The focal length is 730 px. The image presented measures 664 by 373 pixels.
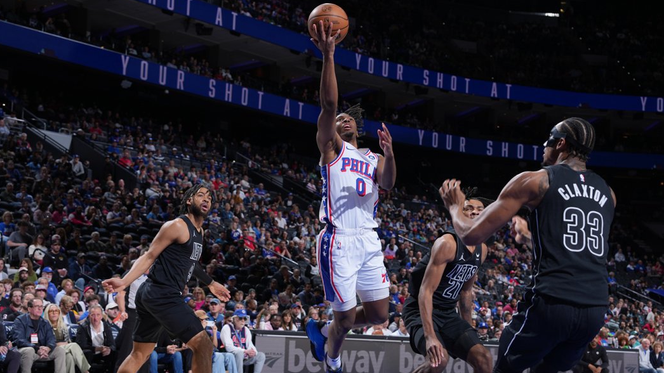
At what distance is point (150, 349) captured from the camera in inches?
259

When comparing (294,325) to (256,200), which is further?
(256,200)

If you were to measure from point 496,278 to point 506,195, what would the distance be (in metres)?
20.6

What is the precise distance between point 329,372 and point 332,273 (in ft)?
3.34

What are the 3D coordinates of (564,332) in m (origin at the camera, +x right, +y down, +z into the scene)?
(1.29, 0.81, 4.05)

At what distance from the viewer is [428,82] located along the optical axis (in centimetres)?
3465

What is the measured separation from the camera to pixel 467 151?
1427 inches

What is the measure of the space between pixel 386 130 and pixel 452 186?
6.15 ft

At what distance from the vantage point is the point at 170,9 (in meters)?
27.2

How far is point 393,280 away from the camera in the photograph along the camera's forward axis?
19556mm

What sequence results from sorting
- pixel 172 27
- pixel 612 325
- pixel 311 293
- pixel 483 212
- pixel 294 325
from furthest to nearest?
1. pixel 172 27
2. pixel 612 325
3. pixel 311 293
4. pixel 294 325
5. pixel 483 212

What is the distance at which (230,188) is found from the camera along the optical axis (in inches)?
925

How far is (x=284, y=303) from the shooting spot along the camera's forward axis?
15.9 m

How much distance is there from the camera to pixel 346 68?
106 ft

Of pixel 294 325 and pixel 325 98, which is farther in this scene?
pixel 294 325

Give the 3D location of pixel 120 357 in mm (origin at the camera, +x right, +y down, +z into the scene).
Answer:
(-2927, 2366, 10212)

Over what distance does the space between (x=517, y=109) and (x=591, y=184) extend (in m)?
36.2

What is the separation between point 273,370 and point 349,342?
1.58 m

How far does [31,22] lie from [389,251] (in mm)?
14249

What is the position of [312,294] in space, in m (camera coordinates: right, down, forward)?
(-0.44, 2.48, 16.82)

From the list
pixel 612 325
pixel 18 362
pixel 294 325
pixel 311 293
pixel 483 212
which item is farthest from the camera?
pixel 612 325

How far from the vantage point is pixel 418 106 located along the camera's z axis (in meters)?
39.4

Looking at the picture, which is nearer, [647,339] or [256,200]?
[647,339]
